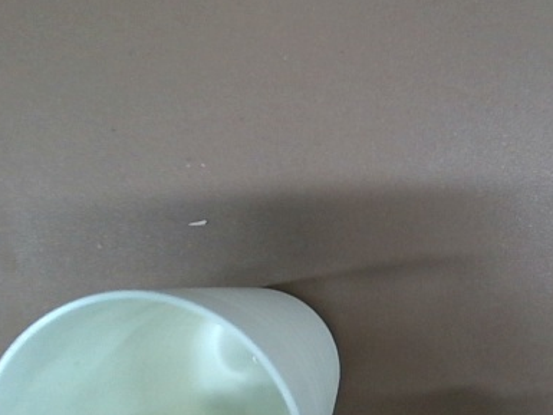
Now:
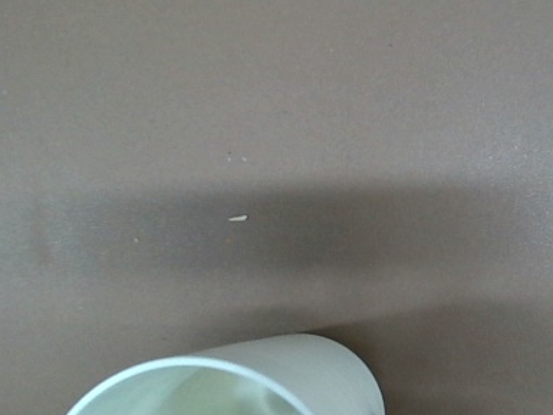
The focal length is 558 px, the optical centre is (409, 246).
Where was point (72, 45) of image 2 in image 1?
[33, 56]
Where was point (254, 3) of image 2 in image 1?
[210, 13]
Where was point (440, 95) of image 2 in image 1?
[391, 99]
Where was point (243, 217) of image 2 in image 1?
[203, 222]
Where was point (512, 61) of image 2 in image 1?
[460, 65]
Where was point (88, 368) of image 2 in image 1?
hidden
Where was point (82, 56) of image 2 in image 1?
[43, 67]
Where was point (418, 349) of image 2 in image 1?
[375, 347]
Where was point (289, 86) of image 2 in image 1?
[245, 94]
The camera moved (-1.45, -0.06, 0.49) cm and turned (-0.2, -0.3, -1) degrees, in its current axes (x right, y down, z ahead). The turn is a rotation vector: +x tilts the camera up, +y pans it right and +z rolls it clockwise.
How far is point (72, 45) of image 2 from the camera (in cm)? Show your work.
Same point in image 1: (33, 56)
Lens distortion: small
Corrected for the turn = (33, 56) rotated by (0.2, 0.3, 1) degrees = (40, 48)
Shift in x = 40 - 72 = -32 px
Pixels from centre = 40 - 409 = -369 px
Depth = (focal length * move right - pixels from centre * move ahead) / shift = (558 * (-1.45) - (-369) * 0.49) / (-32) = (-809.1 - (-180.81)) / (-32) = -628.29 / (-32) = 19.6 cm
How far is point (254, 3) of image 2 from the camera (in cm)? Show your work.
Same point in image 1: (210, 13)
Lens distortion: small
Corrected for the turn = (210, 13) rotated by (0.2, 0.3, 1) degrees = (217, 8)
Shift in x = 217 - 254 = -37 px
Pixels from centre = 217 - 409 = -192 px
Depth = (focal length * move right - pixels from centre * move ahead) / shift = (558 * (-1.45) - (-192) * 0.49) / (-37) = (-809.1 - (-94.08)) / (-37) = -715.02 / (-37) = 19.3 cm
